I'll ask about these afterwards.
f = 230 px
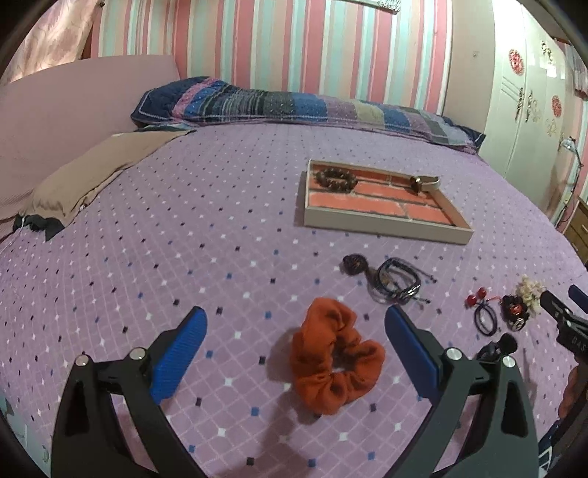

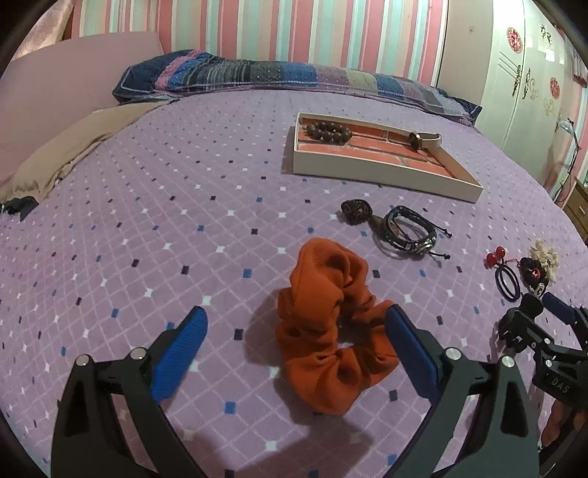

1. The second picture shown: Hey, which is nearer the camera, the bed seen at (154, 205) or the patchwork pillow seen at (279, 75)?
the bed
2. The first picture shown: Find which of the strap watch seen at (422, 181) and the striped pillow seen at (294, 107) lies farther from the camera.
the striped pillow
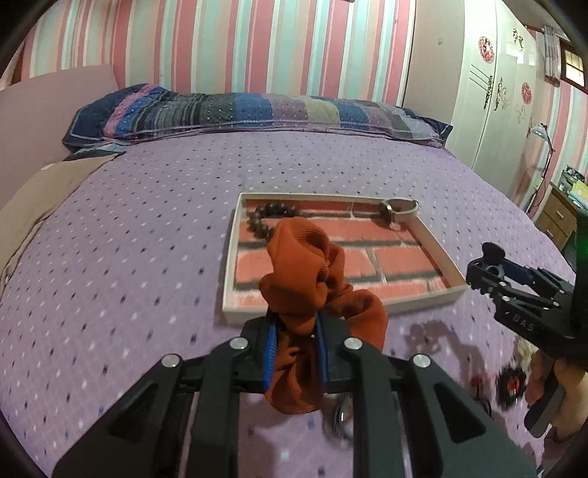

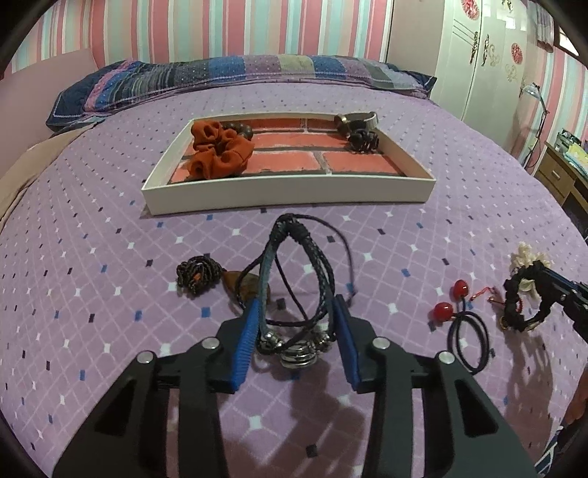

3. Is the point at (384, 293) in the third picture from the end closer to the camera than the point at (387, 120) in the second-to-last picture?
yep
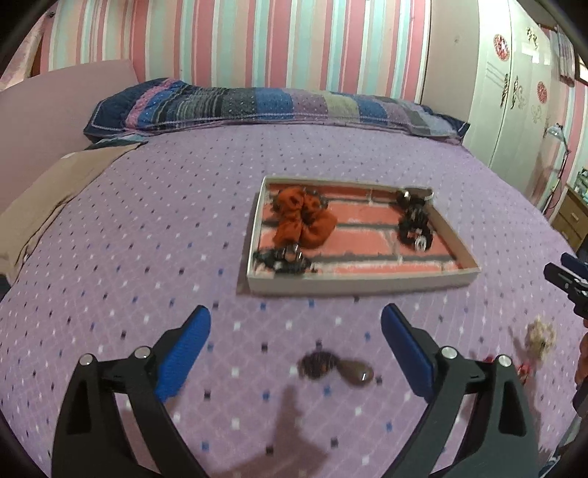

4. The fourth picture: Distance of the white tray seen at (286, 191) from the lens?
about 0.212 m
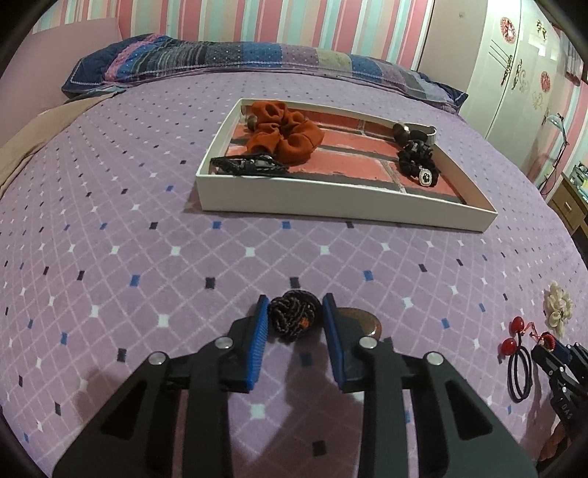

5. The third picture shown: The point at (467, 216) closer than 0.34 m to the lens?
nope
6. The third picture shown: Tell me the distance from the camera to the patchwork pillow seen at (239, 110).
about 0.851 m
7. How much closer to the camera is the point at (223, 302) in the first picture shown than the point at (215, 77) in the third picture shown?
0.934 m
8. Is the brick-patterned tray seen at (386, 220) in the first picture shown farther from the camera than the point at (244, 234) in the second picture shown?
yep
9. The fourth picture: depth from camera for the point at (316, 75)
about 0.849 m
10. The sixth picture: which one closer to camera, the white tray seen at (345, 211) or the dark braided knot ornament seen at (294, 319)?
the dark braided knot ornament
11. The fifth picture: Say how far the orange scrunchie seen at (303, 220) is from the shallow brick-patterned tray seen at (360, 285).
about 0.128 m
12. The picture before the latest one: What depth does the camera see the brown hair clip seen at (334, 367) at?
about 0.186 m
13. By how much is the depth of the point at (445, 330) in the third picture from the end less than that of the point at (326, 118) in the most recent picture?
0.198 m
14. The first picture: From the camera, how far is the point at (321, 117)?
about 1.017 m
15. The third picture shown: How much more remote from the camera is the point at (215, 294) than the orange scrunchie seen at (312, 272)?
about 0.172 m
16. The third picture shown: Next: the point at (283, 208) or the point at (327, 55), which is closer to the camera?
the point at (283, 208)
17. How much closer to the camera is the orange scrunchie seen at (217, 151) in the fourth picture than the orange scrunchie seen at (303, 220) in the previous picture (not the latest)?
0.065 m
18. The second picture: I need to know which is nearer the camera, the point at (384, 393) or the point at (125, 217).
the point at (384, 393)
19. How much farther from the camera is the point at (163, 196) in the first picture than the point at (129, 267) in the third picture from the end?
0.258 m
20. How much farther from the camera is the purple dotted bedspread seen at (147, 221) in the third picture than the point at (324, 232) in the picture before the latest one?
0.055 m
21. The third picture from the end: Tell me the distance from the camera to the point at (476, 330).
about 0.131 m
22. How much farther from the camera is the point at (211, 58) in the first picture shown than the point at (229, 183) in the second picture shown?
0.972 m
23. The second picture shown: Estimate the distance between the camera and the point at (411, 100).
about 0.950 m
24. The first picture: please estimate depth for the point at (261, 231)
about 0.340 m
